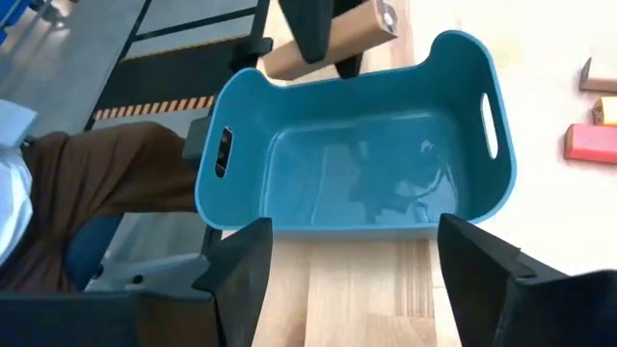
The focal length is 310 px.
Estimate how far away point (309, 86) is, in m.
0.27
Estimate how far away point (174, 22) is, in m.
2.11
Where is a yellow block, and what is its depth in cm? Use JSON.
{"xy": [603, 110], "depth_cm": 22.5}
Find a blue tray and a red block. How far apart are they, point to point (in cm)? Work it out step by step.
Blue tray: at (361, 158), depth ~ 28.1 cm
Red block: at (590, 139), depth ~ 21.8 cm
Offset across the image ~ 15.2 cm
Depth offset = 28.1 - 21.8 = 6.3 cm
Distance = sqrt(offset across the image**2 + depth offset**2) = sqrt(15.2**2 + 6.3**2) = 16.5 cm
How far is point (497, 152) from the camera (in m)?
0.18
